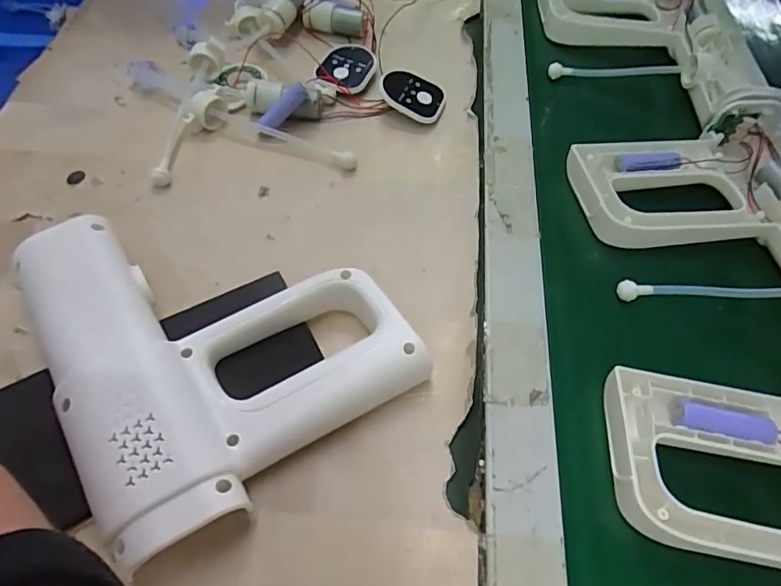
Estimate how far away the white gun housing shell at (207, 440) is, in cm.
30.1
